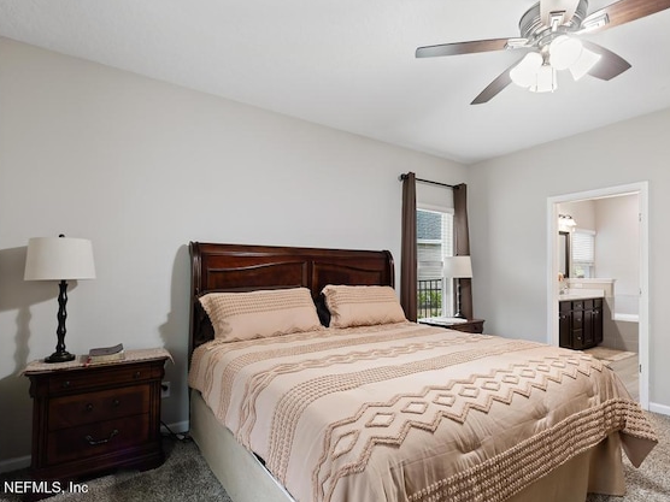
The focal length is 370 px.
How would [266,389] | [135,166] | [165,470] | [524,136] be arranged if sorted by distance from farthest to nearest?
[524,136] → [135,166] → [165,470] → [266,389]

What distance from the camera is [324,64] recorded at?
2703mm

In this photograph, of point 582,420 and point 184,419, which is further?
point 184,419

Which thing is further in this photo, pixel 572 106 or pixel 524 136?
pixel 524 136

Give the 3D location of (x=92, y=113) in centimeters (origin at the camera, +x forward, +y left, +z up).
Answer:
(269, 172, 98)

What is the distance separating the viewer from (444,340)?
2.59m

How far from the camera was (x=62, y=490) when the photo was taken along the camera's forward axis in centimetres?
209

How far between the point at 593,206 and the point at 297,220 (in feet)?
19.2

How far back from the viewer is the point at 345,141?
13.1 ft

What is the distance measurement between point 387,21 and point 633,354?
19.6ft

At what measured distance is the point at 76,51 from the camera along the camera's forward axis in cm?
258

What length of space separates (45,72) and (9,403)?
216cm

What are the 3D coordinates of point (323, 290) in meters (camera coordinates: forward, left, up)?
(3.44, 0.10, -0.37)

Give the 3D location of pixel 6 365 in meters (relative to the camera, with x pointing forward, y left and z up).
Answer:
(2.34, 2.04, -0.71)

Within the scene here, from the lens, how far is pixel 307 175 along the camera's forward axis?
3709 millimetres

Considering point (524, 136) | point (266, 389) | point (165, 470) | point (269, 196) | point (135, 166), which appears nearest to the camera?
point (266, 389)

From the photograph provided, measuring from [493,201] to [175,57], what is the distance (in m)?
3.91

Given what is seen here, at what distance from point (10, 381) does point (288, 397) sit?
203cm

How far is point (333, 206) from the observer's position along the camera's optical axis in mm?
3873

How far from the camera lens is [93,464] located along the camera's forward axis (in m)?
2.18

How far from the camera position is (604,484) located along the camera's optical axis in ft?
6.72

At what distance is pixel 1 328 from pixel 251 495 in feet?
6.17

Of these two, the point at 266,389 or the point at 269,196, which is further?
the point at 269,196
